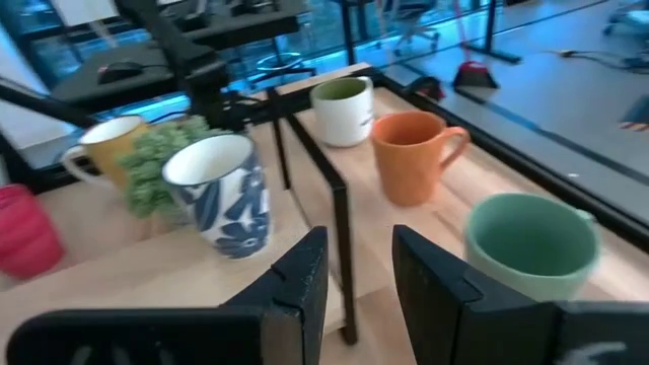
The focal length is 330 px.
Prompt: gripper aperture needed for the white mug @ (343, 111)? In centimeters, please.
Response: 9

Prompt: How far off is the handle @ (68, 161) from the orange mug @ (411, 135)? In centimeters, please.
Response: 52

Prompt: What's the actual width across the blue-and-white flowered mug @ (206, 186)? In centimeters, please.
Response: 7

Prompt: What does the orange mug @ (411, 135) measure across? In centimeters, please.
Response: 10

Prompt: length the blue-and-white flowered mug @ (206, 186) please
In centimeters, please.
Response: 12

